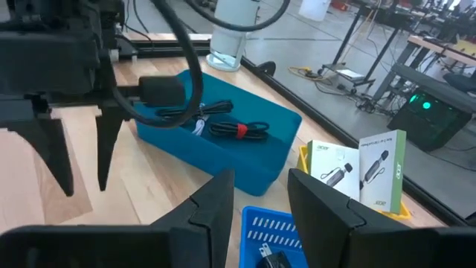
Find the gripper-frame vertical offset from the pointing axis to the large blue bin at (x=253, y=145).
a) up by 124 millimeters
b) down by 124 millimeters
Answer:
b)
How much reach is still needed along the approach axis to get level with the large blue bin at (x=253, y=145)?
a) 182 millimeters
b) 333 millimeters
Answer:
b)
